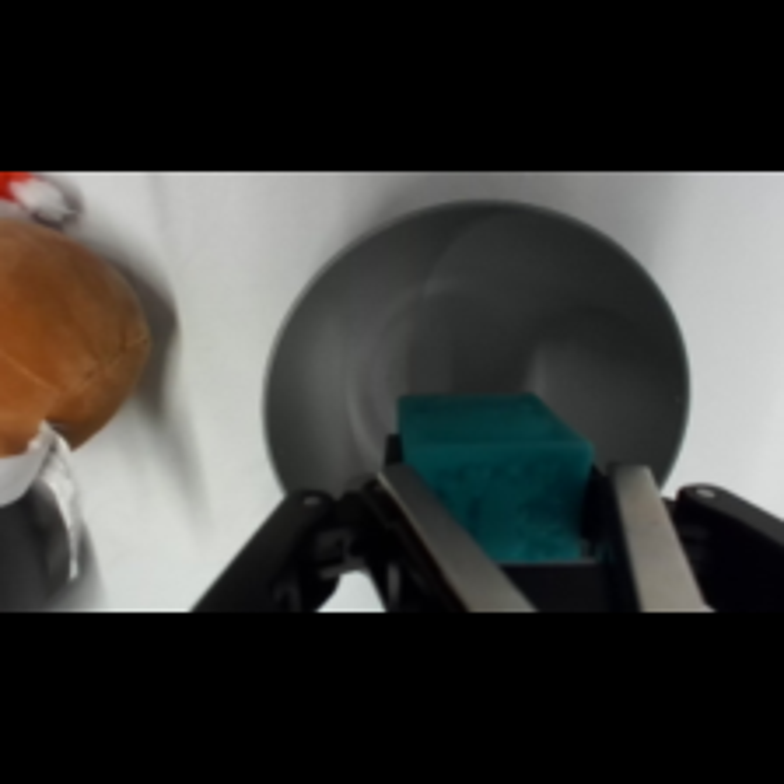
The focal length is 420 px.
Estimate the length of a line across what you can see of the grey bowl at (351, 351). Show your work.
Physical size: about 16.1 cm
Edge pixels: (272, 355), (681, 337)
Size in pixels = sqrt((681 - 272)^2 + (355 - 337)^2) = 409 px
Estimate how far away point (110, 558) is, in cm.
26.4
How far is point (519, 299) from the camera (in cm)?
20.7
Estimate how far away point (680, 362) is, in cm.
17.0
